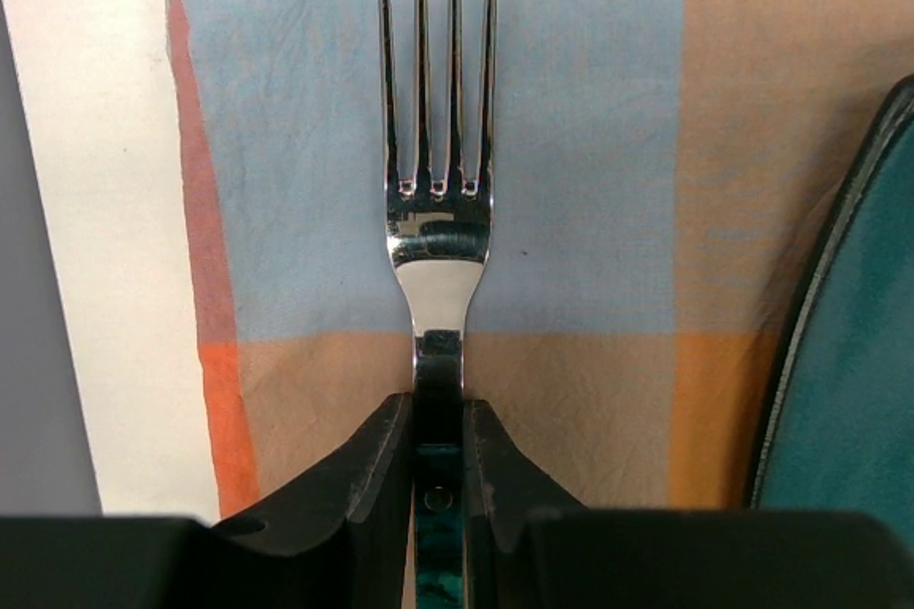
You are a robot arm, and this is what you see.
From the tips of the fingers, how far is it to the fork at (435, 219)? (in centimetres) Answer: roughly 4.6cm
